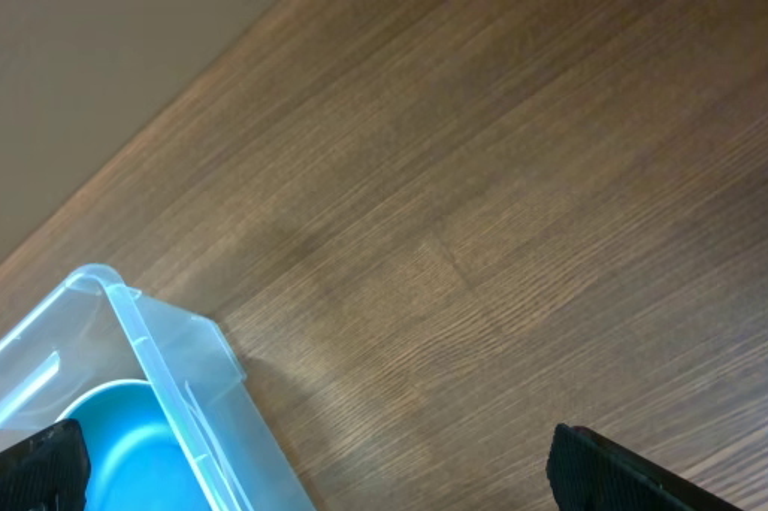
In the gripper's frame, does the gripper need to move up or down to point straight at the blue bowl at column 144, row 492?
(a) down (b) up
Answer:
a
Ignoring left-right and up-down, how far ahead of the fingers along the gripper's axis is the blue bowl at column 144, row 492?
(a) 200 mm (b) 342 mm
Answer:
a
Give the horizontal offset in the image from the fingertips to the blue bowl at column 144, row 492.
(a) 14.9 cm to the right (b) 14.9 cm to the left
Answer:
b
